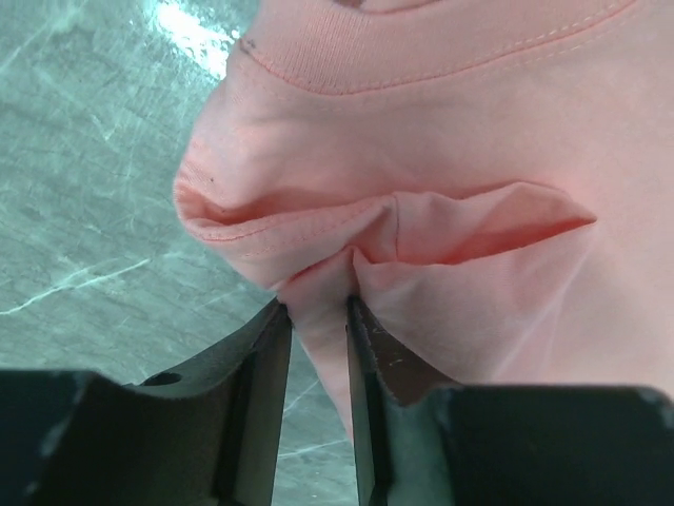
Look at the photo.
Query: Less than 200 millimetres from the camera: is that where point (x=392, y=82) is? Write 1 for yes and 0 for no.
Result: 1
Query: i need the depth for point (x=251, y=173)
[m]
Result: roughly 0.117 metres
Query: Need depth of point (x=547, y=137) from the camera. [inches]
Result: roughly 4.5 inches
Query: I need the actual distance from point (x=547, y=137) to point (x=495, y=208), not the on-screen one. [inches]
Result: roughly 0.9 inches
